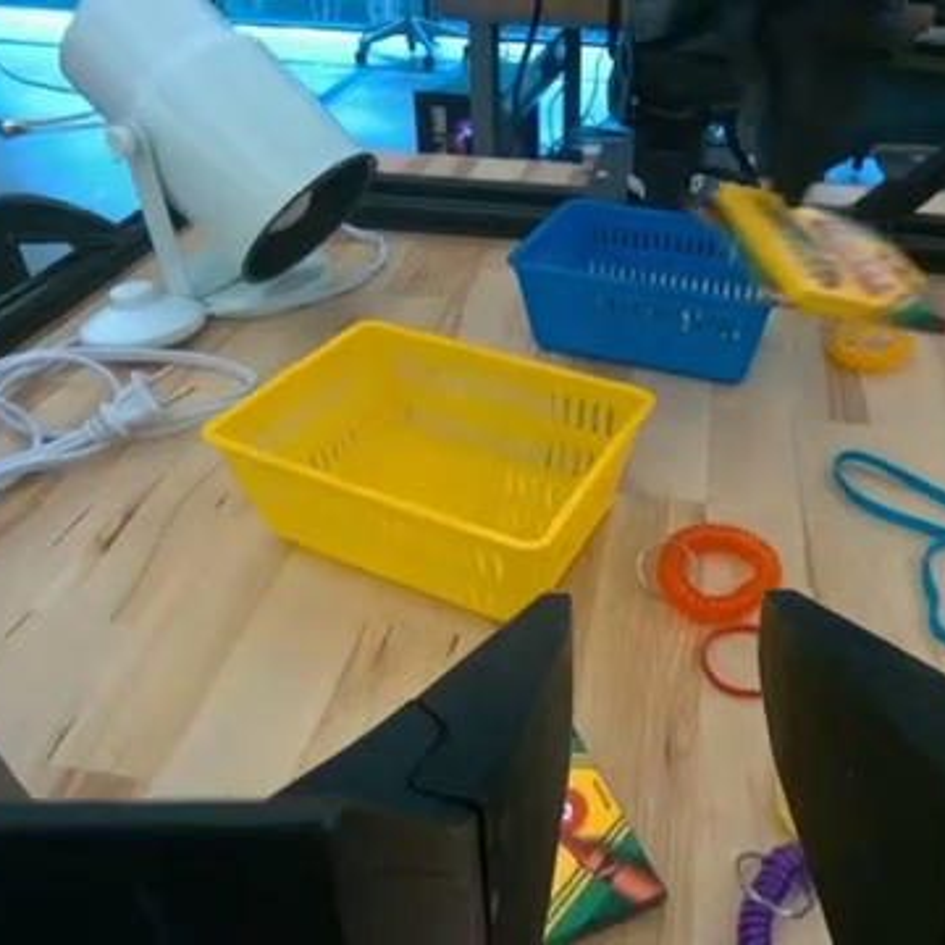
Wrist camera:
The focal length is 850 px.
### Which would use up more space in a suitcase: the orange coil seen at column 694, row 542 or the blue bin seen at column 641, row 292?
the blue bin

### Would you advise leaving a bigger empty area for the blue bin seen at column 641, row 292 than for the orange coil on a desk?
yes

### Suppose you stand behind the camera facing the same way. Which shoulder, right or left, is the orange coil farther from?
left

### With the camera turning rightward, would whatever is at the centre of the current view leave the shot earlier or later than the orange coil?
earlier

